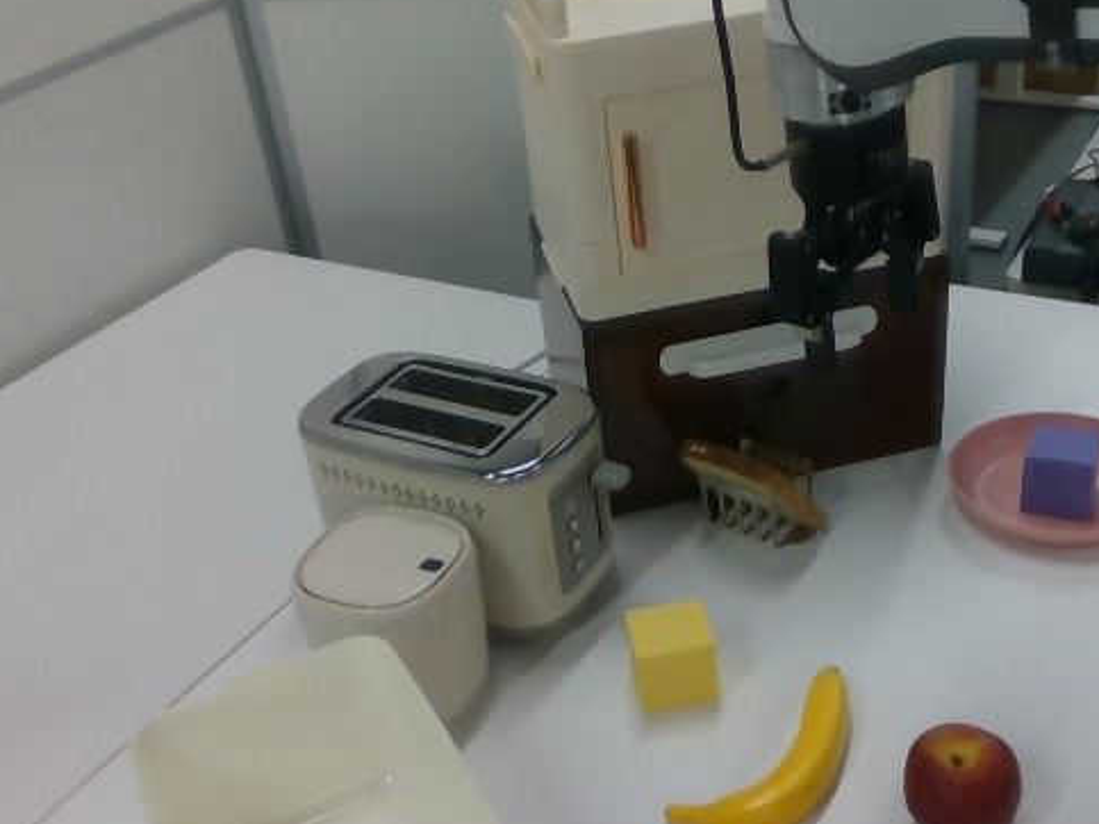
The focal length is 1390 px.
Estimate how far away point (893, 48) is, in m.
0.679
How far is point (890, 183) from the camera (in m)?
0.859
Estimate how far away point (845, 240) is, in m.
0.884
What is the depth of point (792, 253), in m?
0.860
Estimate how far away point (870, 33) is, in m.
0.676
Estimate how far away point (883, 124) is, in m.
0.841
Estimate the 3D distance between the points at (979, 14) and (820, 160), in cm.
21.0
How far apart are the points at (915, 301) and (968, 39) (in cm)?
31.8
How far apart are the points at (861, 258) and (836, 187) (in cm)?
6.4
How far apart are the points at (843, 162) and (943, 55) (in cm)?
17.4
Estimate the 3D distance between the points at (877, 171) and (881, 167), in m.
0.004
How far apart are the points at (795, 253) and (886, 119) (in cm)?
9.8
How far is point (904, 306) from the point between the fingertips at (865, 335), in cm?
4.3
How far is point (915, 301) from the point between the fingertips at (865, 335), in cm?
4.6
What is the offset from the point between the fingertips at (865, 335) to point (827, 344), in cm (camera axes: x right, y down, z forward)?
-3.2, 0.9, -4.2
